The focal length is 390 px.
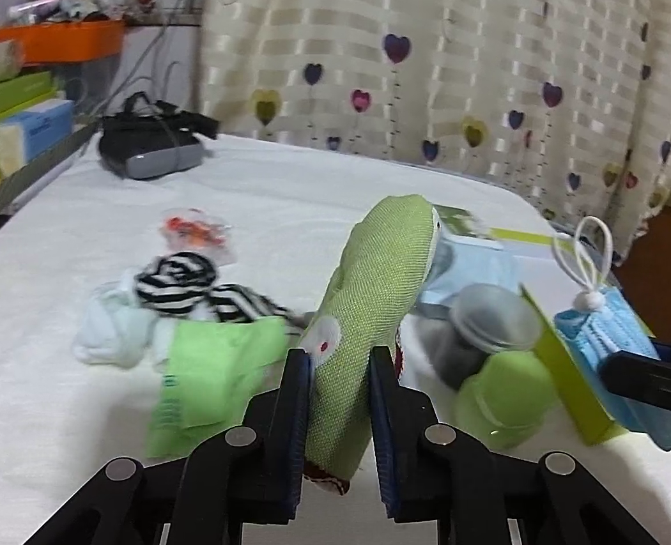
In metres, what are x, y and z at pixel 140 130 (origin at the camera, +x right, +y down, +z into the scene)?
(-0.247, -0.178, 0.430)

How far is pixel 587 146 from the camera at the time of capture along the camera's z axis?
852mm

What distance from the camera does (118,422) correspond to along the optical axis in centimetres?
20.0

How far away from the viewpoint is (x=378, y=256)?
137 mm

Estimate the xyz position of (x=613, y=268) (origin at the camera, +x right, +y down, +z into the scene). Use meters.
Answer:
(0.897, -0.005, 1.041)

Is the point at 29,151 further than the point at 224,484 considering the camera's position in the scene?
Yes

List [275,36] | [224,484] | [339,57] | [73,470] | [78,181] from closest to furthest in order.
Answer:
[224,484] < [73,470] < [78,181] < [275,36] < [339,57]

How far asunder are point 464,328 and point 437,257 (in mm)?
91

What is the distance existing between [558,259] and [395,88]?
518 mm

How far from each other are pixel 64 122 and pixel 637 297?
4.812 ft

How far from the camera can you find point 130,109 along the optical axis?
0.424 meters

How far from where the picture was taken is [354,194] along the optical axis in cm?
52.3

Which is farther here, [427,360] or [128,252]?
[128,252]

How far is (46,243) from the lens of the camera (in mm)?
314

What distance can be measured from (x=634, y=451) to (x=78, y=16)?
3.270 ft

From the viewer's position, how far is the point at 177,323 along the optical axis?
0.805ft

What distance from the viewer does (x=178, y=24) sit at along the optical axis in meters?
0.684
